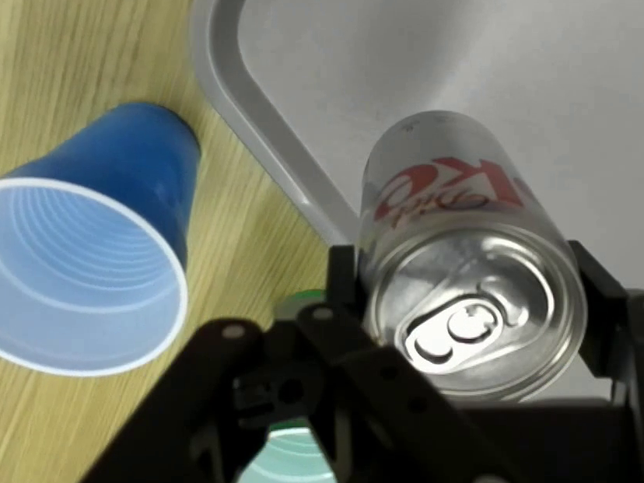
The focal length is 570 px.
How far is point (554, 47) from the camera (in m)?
0.281
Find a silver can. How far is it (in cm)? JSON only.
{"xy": [467, 268], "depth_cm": 13.2}
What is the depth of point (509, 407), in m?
0.098
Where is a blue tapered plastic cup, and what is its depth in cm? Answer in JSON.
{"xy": [56, 243], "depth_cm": 26.8}
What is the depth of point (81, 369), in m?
0.233
